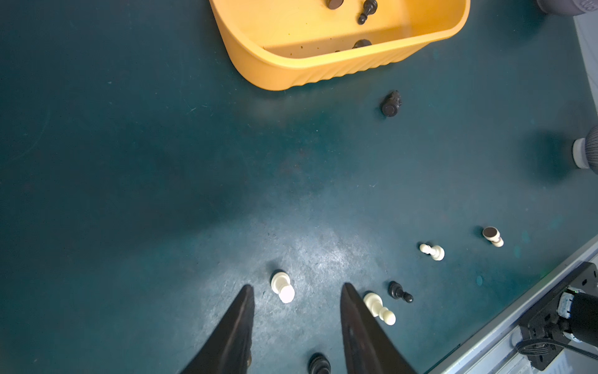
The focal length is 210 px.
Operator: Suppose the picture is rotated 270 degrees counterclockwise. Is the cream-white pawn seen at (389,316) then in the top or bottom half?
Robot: Bottom
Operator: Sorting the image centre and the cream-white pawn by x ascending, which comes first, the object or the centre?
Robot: The centre
